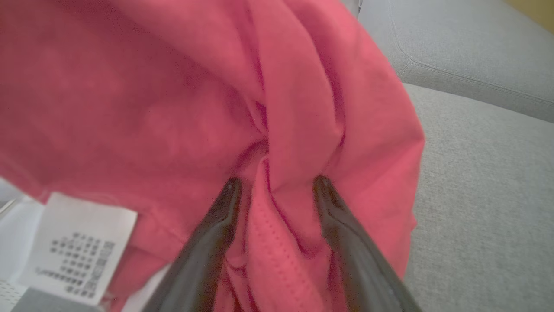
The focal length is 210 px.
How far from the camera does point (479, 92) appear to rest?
14.43 inches

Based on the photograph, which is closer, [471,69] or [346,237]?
[346,237]

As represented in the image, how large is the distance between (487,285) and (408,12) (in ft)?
1.926

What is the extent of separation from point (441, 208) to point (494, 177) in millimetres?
63

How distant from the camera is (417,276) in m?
0.109

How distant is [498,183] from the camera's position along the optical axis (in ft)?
0.486

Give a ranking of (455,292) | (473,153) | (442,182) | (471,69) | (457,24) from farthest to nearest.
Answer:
(457,24), (471,69), (473,153), (442,182), (455,292)

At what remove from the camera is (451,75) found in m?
0.367

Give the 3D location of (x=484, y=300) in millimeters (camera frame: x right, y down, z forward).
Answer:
(107, 70, 102)

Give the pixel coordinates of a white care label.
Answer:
(78,247)

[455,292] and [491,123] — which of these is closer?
[455,292]

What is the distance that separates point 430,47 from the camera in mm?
380

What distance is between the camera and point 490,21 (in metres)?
0.437

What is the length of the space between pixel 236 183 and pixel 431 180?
0.137 metres

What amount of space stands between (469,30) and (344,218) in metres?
0.566

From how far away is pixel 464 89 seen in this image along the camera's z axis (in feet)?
1.213

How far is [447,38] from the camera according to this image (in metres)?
0.387

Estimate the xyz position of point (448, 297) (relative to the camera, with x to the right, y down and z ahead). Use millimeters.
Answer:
(88, 67, 103)
